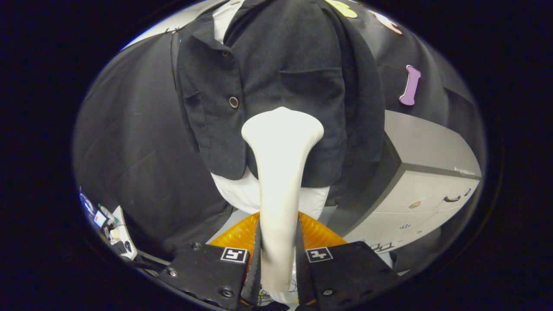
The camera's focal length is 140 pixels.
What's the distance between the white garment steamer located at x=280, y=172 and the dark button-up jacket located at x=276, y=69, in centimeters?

The distance separating the white garment steamer located at x=280, y=172 and the dark button-up jacket located at x=276, y=69 is roughly 17.7 cm.

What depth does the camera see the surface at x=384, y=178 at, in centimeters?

Looking through the camera, the surface at x=384, y=178 is about 20.3 cm away.

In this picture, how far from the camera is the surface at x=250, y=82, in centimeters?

The camera's distance to the surface at x=250, y=82 comes out to 19.2 cm.

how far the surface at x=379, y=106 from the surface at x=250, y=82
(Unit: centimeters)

Measured point to point, the surface at x=379, y=106 and the surface at x=250, y=82 are 21.7 cm apart.

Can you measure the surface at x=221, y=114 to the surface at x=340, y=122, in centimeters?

Between the surface at x=221, y=114 and the surface at x=340, y=122, the distance is 21.7 cm.

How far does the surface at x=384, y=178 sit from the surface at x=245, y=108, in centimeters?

The estimated distance from the surface at x=384, y=178 to the surface at x=245, y=108 is 29.3 cm.

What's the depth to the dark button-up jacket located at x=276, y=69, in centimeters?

The camera's distance to the dark button-up jacket located at x=276, y=69 comes out to 17.1 cm.

